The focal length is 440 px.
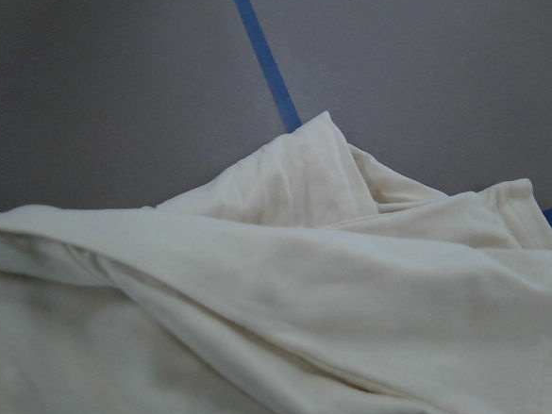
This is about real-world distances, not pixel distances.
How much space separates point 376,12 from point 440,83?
70 millimetres

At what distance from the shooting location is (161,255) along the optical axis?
0.169m

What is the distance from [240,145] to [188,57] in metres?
0.071

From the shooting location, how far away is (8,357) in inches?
6.60

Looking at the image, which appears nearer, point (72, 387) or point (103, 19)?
point (72, 387)

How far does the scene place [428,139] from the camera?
0.254 meters

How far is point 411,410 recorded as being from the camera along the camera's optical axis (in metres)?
0.156

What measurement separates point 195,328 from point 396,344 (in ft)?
0.259

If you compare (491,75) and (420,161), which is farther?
(491,75)

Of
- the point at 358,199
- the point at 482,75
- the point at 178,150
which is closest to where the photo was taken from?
the point at 358,199

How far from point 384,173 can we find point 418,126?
5.2 centimetres

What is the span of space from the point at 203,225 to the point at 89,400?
78 mm

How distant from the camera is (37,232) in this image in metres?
0.171

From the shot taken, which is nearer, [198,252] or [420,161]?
[198,252]

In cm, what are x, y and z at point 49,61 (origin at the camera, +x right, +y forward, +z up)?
(-13.3, 25.7, 8.6)

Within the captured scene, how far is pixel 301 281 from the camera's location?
172 mm

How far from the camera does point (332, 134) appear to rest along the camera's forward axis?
22.9cm

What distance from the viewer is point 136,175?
22.6 cm

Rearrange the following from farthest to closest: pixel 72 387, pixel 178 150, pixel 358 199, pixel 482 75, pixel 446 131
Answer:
1. pixel 482 75
2. pixel 446 131
3. pixel 178 150
4. pixel 358 199
5. pixel 72 387

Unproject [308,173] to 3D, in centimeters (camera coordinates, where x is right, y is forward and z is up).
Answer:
(1.6, 21.5, 1.6)

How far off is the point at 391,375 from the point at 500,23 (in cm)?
26.5

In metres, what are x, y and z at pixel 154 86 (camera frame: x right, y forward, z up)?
(-0.071, 0.255, 0.070)

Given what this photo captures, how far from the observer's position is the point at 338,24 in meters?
0.292
